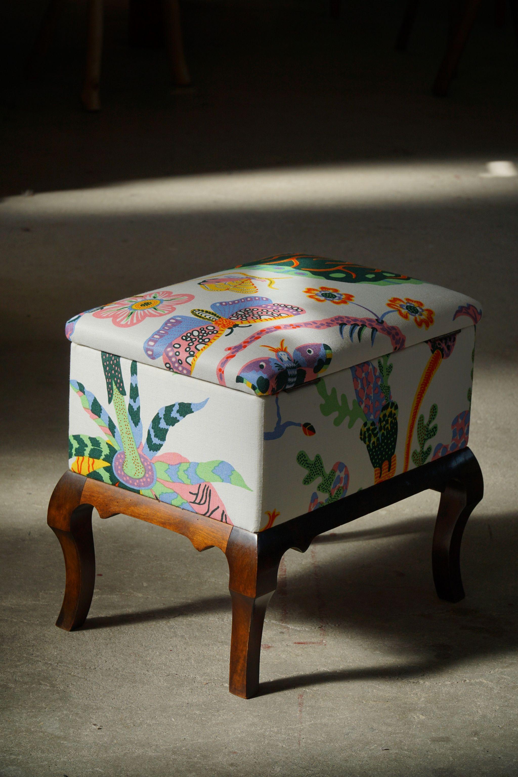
How long is the stool wooden frame at column 259, row 547 physically? Use a full sentence.
Along its longest axis, the stool wooden frame at column 259, row 547 measures 51 cm.
Measure the stool seat cushion at column 275, row 322 for me, longest side. Use a full sentence.
The estimate for the length of the stool seat cushion at column 275, row 322 is 51 cm.
What is the real-world size of the curved cabriole leg at column 249, row 604 at its longest? Use a full sentence.
Measured end to end, the curved cabriole leg at column 249, row 604 is approximately 20 cm.
I need the width of the upholstered stool at column 268, row 419. Use a full sentence.
The real-world width of the upholstered stool at column 268, row 419 is close to 52 cm.
depth from camera for the stool wooden frame at column 259, row 547
Use a full sentence.
Seen from the camera, the stool wooden frame at column 259, row 547 lies at a depth of 190 cm.
